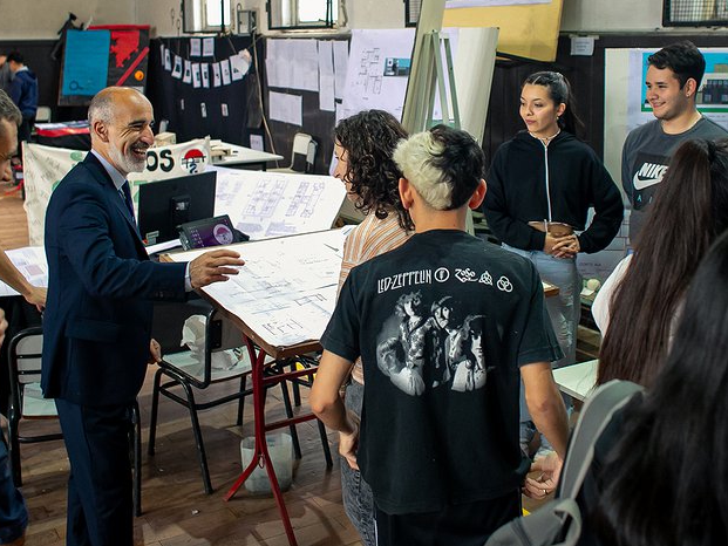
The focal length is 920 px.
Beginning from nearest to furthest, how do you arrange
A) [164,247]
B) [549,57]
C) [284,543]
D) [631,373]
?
[631,373] → [284,543] → [164,247] → [549,57]

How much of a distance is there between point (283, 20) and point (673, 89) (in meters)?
6.59

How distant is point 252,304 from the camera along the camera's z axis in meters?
3.26

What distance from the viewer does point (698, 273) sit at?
106 cm

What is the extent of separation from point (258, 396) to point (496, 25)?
3.26 metres

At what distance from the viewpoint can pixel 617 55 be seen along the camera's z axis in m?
4.85

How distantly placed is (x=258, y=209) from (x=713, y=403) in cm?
426

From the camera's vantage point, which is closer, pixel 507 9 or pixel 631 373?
pixel 631 373

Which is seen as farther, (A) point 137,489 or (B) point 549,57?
(B) point 549,57

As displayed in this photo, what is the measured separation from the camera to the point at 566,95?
3872 millimetres

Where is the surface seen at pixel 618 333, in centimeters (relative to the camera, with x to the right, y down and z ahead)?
(48, 11, 173)

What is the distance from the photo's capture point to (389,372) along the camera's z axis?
1.84 metres

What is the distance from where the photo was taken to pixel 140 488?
3623mm

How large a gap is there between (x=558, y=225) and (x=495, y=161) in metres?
0.44

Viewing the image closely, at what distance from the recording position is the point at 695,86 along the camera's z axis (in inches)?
147

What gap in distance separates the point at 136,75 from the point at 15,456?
32.2ft

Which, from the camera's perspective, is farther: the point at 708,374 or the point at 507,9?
the point at 507,9

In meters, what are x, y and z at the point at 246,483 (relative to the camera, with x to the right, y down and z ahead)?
(-0.47, 0.84, 3.73)

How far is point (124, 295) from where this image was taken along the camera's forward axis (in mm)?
2567

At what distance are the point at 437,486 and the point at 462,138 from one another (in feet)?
2.32

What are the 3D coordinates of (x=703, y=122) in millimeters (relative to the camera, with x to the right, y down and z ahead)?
(1404, -622, 3759)

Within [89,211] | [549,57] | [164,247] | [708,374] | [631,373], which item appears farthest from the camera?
[549,57]

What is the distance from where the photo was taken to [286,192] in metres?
5.16
